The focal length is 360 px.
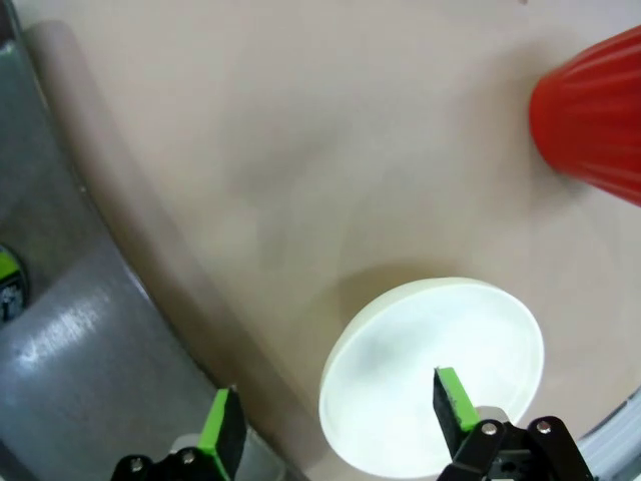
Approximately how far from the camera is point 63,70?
14.9 cm

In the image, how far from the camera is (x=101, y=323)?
0.18 meters

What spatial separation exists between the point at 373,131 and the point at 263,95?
2.18 inches

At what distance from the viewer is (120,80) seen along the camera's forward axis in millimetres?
154

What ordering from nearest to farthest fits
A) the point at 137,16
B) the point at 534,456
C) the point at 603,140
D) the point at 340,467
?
the point at 534,456
the point at 603,140
the point at 137,16
the point at 340,467

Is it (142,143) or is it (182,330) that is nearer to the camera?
(142,143)

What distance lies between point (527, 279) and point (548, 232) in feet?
0.10

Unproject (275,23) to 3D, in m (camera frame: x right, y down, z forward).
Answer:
(-0.022, -0.108, 0.153)

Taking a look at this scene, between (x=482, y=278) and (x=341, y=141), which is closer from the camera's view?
(x=341, y=141)

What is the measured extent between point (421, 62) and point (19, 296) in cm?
25.8

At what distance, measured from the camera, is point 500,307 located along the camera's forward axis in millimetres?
140

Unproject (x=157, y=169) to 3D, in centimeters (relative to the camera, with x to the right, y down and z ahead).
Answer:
(-8.1, -3.8, 16.7)

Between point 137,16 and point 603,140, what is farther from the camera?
point 137,16

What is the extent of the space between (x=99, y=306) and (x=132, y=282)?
2.9 centimetres

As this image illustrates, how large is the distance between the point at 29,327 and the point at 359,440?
21.3 centimetres

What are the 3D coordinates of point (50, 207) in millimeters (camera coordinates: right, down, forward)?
(-151, -21, 163)

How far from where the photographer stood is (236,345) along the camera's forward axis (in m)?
0.19

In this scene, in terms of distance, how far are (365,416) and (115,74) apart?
20.9 cm

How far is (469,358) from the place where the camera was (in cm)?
15.1

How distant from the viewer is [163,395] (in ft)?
0.63

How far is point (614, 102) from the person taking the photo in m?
0.10

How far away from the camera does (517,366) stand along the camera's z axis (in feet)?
0.49

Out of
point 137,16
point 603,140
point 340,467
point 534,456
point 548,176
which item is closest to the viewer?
point 534,456
